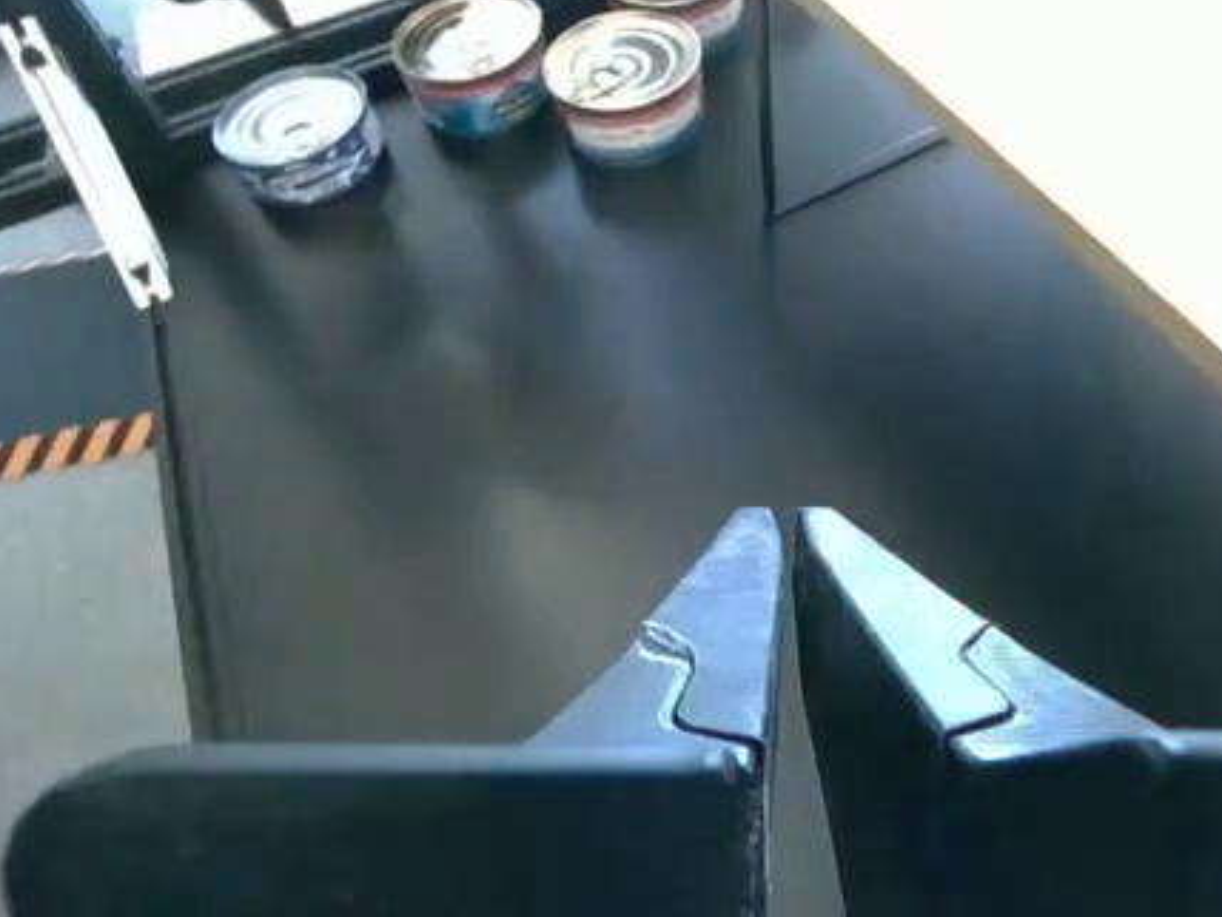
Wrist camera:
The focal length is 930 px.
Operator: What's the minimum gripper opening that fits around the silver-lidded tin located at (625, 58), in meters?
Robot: 0.084m
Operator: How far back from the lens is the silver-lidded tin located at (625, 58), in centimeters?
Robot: 52.0cm
